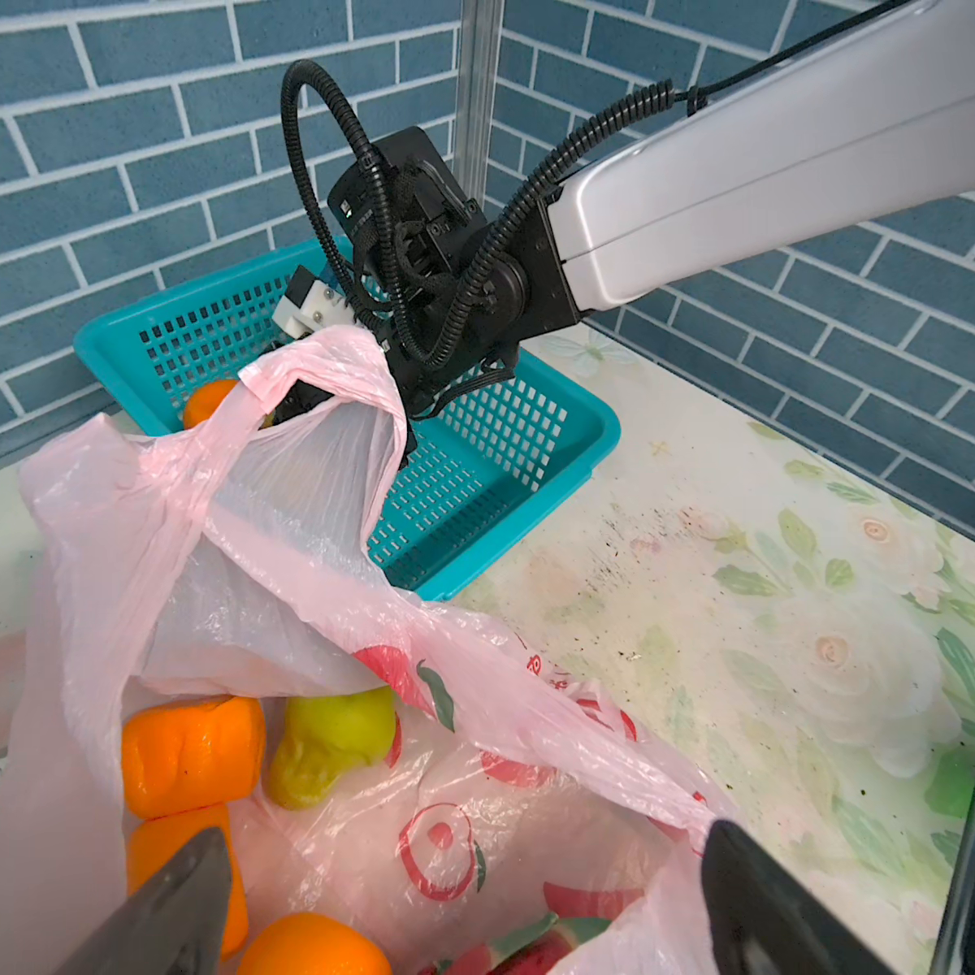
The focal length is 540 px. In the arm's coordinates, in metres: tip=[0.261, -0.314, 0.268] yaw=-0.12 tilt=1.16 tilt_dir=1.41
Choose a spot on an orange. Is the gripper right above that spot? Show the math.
Orange: at (283, 942)
Spot straight below the gripper: (405, 968)
Gap right in the picture ≈ -0.057 m
Gap up in the picture ≈ 0.005 m
Picture right, in the arm's axes = (cos(yaw), sin(yaw)) = (cos(-0.12), sin(-0.12)) = (0.993, -0.120)
Picture up, in the arm's axes = (-sin(yaw), cos(yaw)) = (0.120, 0.993)
Move = gap right × picture right + gap up × picture up = -0.057 × (0.993, -0.120) + 0.005 × (0.120, 0.993) = (-0.056, 0.012) m
Target = tip + move = (0.261, -0.314) + (-0.056, 0.012) = (0.205, -0.302) m
Length of the move = √((-0.056)² + 0.012²) = 0.057 m
Lined up (within 0.02 m)? 0.057 ≥ 0.02, so no
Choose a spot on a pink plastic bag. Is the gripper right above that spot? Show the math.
Pink plastic bag: at (533, 803)
Spot straight below the gripper: (405, 968)
Gap right in the picture ≈ 0.074 m
Gap up in the picture ≈ 0.076 m
Picture right, in the arm's axes = (cos(yaw), sin(yaw)) = (cos(-0.12), sin(-0.12)) = (0.993, -0.120)
Picture up, in the arm's axes = (-sin(yaw), cos(yaw)) = (0.120, 0.993)
Move = gap right × picture right + gap up × picture up = 0.074 × (0.993, -0.120) + 0.076 × (0.120, 0.993) = (0.083, 0.067) m
Target = tip + move = (0.261, -0.314) + (0.083, 0.067) = (0.344, -0.247) m
Length of the move = √(0.083² + 0.067²) = 0.107 m
Lined up (within 0.02 m)? 0.107 ≥ 0.02, so no
